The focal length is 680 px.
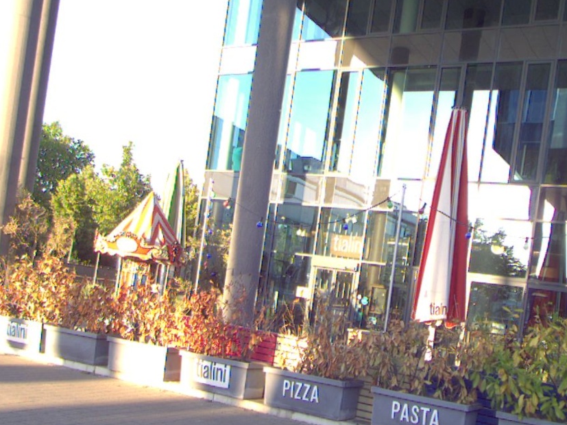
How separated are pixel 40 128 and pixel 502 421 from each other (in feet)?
36.5

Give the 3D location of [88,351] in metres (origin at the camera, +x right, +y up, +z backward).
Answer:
(-2.59, -1.79, -8.95)

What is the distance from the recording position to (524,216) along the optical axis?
48.4ft

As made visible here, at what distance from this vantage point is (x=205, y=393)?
788cm

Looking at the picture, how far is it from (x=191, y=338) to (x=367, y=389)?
87.0 inches

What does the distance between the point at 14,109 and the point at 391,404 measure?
8536mm

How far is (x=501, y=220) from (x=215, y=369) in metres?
9.36

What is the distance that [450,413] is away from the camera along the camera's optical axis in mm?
6295

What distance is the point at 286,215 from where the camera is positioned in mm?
20317

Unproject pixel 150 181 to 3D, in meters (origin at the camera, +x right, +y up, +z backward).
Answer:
(-6.19, 1.30, -32.26)

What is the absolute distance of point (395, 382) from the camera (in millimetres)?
6699

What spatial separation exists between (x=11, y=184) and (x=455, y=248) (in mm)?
7543

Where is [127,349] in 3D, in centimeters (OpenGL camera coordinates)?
(-199, -169, -856)

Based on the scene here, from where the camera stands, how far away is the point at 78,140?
8094 centimetres

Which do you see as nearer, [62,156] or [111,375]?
[111,375]

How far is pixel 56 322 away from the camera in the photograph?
9.29 m

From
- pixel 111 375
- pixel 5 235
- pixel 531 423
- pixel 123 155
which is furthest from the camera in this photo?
pixel 123 155

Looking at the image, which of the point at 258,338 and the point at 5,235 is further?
the point at 5,235

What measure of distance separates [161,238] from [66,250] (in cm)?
174

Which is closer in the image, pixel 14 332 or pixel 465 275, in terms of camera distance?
pixel 14 332

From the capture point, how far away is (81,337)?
900cm

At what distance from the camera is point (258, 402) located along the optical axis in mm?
7675

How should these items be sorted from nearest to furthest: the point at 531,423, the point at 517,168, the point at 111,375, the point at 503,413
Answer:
1. the point at 531,423
2. the point at 503,413
3. the point at 111,375
4. the point at 517,168
